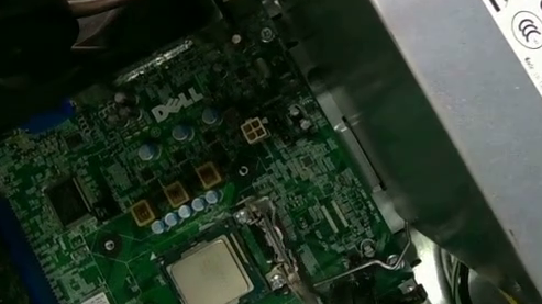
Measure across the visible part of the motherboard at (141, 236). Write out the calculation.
Real size ~ 16.2 cm
Opposite edges: (36, 292), (335, 136)
Size in the image = sqrt((335 - 36)**2 + (292 - 136)**2) = 337 px
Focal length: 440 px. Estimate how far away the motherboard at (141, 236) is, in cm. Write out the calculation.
Distance = focal length * real size / size in the image = 440 * 16.2 / 337 = 21.2 cm
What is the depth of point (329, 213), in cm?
21.8
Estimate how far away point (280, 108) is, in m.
0.222
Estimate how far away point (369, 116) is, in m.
0.157
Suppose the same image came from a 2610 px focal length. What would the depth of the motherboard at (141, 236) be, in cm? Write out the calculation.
Distance = focal length * real size / size in the image = 2610 * 16.2 / 337 = 125.5 cm
